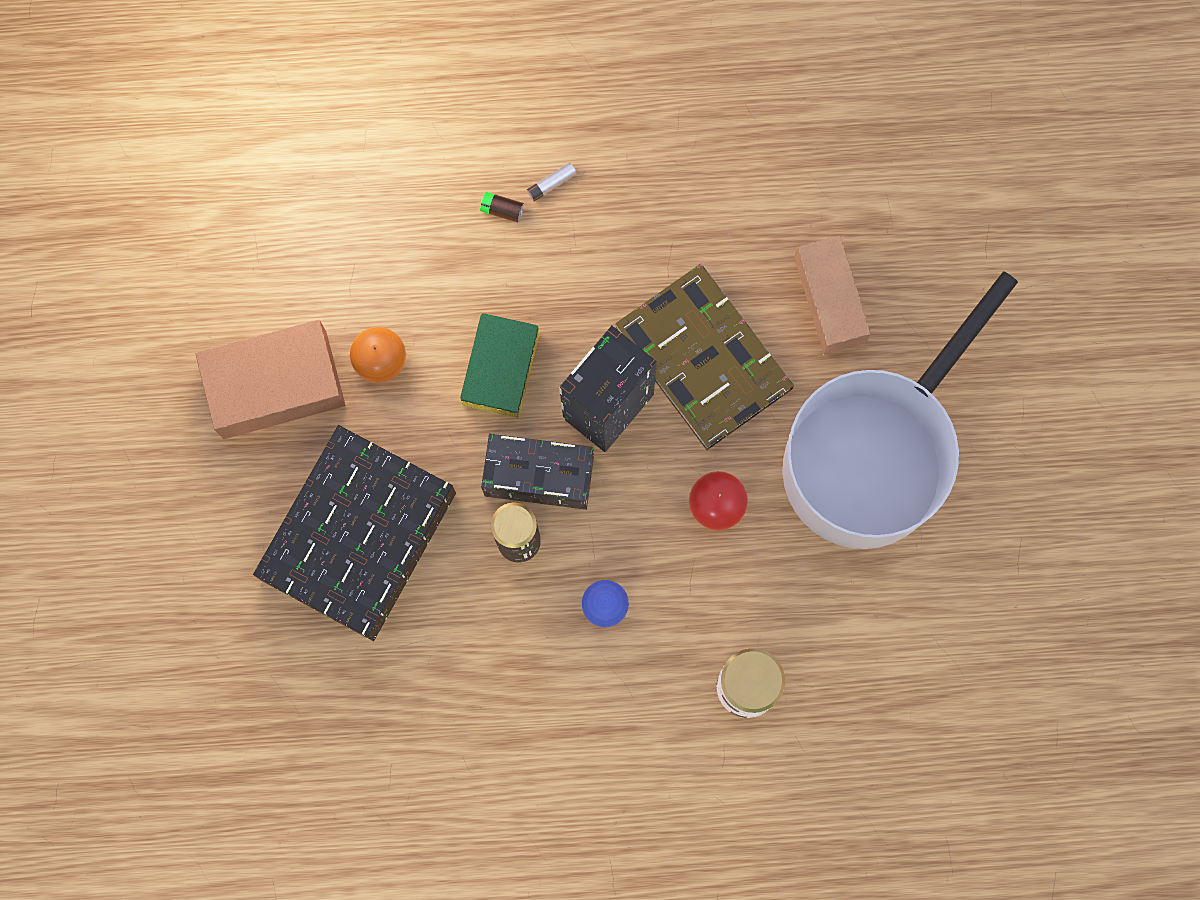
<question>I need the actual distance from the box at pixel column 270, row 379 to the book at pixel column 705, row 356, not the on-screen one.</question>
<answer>1.7 ft</answer>
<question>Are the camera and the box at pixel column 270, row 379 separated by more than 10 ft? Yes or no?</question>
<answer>no</answer>
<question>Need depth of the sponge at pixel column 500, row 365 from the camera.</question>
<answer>7.9 ft</answer>
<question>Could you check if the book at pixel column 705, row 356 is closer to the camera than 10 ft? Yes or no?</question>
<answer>yes</answer>
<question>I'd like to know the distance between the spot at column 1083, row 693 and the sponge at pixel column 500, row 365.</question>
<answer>2.6 ft</answer>
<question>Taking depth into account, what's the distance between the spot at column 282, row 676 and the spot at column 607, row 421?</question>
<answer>1.7 ft</answer>
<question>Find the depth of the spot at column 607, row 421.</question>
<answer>7.4 ft</answer>
